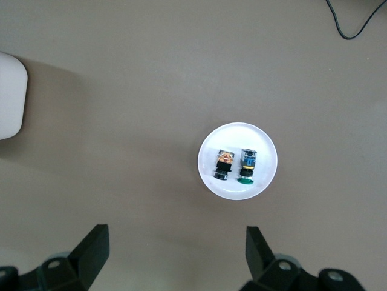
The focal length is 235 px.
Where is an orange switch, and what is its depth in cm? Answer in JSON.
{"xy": [223, 164], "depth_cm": 53.9}
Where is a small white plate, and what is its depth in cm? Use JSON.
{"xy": [236, 138], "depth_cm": 55.6}
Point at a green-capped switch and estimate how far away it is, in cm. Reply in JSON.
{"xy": [247, 165], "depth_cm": 53.3}
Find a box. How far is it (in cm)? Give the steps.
Position in the image: (10, 93)
Opposite edges: (14, 57), (14, 135)
Span in pixels = 135 − 57 = 78 px
Actual span ≈ 18.3 cm
Distance = focal length × actual span / span in pixels = 235 × 18.3 / 78 = 55.1 cm
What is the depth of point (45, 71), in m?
0.564
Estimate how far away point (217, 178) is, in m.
0.570
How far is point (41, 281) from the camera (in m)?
0.096
